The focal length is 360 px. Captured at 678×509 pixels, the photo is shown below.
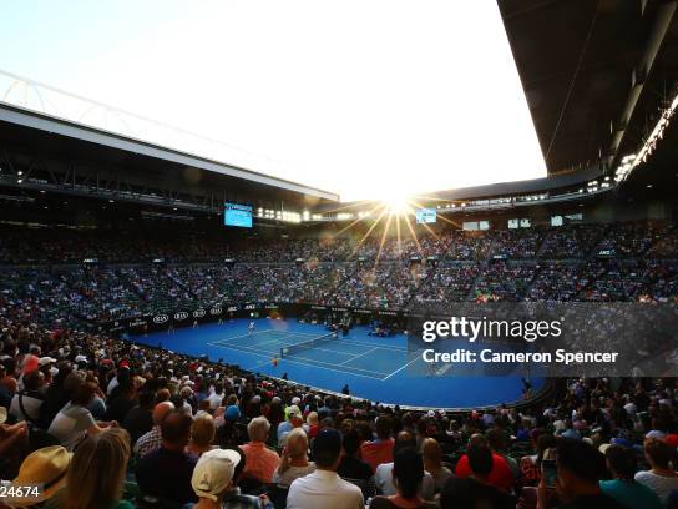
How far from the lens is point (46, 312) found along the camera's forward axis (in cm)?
2720

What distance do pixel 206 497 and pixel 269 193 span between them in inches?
1742

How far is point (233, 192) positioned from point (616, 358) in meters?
37.7

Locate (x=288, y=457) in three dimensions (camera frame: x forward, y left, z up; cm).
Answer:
(367, 51, -205)

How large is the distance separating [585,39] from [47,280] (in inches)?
1578

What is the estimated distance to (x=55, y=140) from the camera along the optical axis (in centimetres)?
2504

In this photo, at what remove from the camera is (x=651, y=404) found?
32.4 ft

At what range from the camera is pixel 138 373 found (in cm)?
995

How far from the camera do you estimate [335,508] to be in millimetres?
2685

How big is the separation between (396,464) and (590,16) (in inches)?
466

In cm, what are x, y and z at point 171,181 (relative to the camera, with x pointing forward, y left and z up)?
(3574, 1656, 720)

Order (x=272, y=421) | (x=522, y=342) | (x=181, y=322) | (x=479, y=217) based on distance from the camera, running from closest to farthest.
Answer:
(x=272, y=421), (x=522, y=342), (x=181, y=322), (x=479, y=217)

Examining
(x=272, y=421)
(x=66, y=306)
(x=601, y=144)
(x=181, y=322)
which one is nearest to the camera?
(x=272, y=421)

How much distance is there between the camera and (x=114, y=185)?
1277 inches

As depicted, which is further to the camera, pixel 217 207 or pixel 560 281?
pixel 217 207

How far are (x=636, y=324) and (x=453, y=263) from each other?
2258 centimetres

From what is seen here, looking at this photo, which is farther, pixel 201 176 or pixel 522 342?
pixel 201 176

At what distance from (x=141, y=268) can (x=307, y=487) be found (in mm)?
43022

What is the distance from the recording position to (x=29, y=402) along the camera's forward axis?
4.89m

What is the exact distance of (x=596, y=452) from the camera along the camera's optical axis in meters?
2.54

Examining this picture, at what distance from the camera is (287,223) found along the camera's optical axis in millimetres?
52779

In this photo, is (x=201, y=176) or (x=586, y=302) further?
(x=201, y=176)

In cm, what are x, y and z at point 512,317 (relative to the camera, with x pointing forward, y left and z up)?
(2660, -1276, -462)
